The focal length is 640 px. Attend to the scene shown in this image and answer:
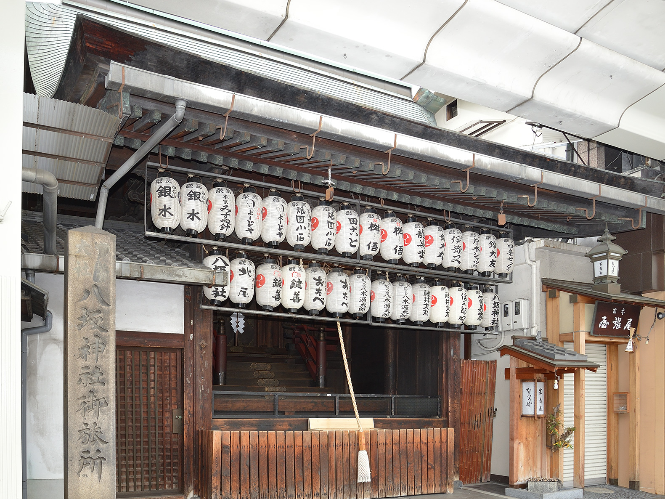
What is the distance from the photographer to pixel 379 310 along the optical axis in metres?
11.6

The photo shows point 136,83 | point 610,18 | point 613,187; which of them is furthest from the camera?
point 613,187

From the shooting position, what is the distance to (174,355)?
33.6 ft

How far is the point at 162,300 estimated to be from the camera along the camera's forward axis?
33.2 feet

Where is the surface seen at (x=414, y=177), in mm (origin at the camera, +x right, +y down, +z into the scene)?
(1401, -1228, 11046)

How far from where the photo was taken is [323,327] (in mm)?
15881

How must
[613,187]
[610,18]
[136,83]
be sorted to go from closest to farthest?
1. [136,83]
2. [610,18]
3. [613,187]

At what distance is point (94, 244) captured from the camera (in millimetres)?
6531

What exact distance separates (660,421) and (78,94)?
12.4 metres

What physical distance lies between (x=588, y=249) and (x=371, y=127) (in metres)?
7.75

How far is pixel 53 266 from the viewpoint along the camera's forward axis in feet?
26.7

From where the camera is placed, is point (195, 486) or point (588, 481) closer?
point (195, 486)

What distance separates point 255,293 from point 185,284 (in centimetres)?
127

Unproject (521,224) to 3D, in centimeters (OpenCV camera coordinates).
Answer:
(416, -54, 1436)

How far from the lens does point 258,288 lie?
34.7 ft

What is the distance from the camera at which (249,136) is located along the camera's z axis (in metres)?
9.10

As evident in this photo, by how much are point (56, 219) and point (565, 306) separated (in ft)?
32.5

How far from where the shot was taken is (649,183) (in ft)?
43.3

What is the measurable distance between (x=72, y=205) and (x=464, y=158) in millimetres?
7605

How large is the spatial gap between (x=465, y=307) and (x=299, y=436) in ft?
13.7

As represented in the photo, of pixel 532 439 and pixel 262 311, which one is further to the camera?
pixel 532 439

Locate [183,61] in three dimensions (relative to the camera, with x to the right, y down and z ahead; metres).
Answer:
(-1.87, -2.35, 8.01)

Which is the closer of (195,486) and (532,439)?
(195,486)
